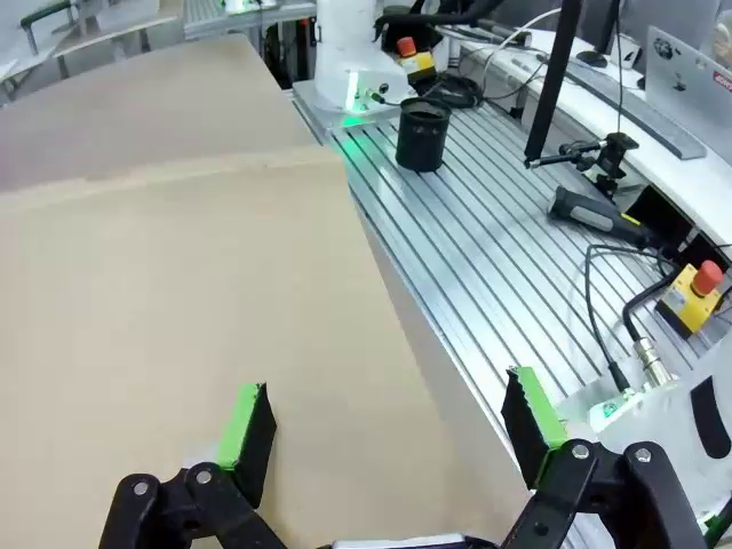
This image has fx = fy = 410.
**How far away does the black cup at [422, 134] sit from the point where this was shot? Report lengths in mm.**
618 mm

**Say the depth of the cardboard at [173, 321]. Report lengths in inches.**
9.5 in

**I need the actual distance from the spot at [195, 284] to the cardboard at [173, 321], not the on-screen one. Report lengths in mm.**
32 mm

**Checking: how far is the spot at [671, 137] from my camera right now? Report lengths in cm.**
60.9 cm

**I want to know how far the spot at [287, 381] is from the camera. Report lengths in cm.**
21.6 cm

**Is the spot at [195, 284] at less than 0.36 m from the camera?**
yes

